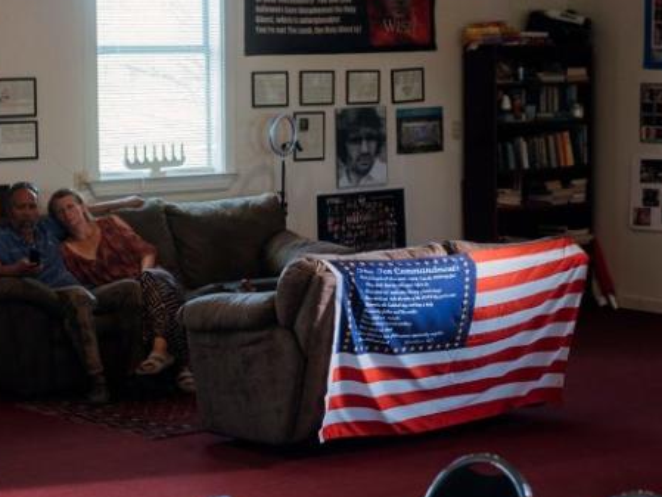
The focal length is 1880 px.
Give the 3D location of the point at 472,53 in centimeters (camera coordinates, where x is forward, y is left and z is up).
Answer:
(1277, -96, 132)

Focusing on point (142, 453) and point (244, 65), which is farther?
point (244, 65)

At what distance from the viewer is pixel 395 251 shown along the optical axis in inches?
345

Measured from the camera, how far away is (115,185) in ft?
37.3

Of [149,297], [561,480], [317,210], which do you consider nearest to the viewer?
[561,480]

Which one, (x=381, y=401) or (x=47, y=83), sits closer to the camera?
(x=381, y=401)

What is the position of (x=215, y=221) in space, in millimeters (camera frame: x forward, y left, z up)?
(11317, 687, 158)

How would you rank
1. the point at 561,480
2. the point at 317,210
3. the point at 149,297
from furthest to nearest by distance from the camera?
the point at 317,210, the point at 149,297, the point at 561,480

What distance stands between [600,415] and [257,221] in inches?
112

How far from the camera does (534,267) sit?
29.7 feet

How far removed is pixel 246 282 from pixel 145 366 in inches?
29.0

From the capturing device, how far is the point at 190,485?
26.7 ft

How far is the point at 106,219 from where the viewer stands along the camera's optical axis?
10847 mm

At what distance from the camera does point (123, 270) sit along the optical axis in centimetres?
1067

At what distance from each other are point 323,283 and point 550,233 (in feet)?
16.7

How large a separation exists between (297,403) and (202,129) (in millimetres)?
3658

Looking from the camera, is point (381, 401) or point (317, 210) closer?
point (381, 401)

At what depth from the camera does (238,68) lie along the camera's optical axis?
11864 millimetres

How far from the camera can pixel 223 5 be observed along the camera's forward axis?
38.7 feet

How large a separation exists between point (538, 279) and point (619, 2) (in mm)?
4500

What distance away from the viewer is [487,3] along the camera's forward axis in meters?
13.0

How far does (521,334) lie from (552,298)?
233 millimetres

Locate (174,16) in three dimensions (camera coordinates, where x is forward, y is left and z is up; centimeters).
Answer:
(1164, 96, 142)
